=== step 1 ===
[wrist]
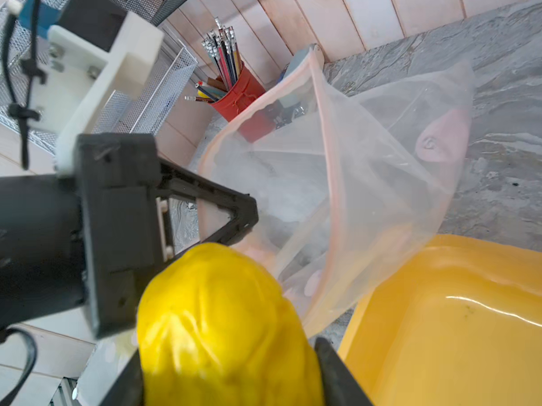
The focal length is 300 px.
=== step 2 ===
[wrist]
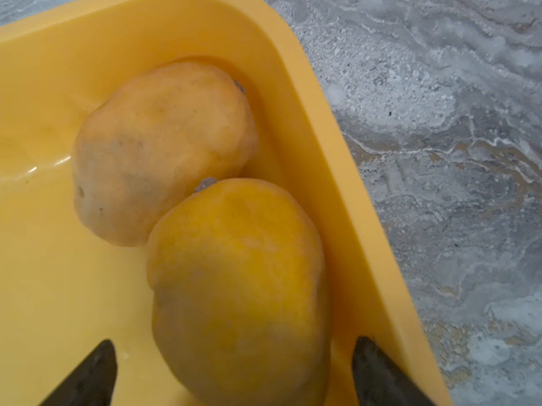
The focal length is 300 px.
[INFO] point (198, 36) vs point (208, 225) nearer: point (208, 225)
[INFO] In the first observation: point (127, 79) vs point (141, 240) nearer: point (141, 240)
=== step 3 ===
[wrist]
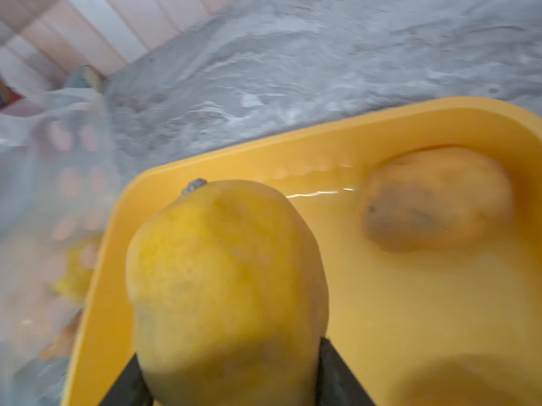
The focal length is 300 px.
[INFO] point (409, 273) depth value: 239 mm
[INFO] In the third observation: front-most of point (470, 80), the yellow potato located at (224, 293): the yellow potato located at (224, 293)
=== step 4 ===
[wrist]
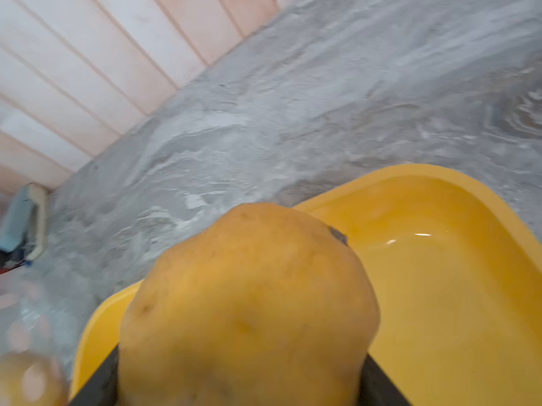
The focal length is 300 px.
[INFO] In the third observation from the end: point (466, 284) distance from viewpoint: 157 mm
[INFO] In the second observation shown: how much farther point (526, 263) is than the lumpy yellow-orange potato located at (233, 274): 71 mm
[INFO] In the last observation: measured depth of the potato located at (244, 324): 69 mm
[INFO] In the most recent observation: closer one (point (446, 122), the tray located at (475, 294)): the tray located at (475, 294)
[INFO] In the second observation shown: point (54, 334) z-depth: 146 mm
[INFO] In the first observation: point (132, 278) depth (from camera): 100 mm
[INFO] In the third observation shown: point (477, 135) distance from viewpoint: 209 mm
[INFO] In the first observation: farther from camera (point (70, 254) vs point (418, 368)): point (418, 368)
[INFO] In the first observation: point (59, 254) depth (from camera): 100 mm
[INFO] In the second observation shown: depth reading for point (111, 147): 112 mm
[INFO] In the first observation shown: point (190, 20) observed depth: 640 mm
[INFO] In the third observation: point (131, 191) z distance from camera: 304 mm
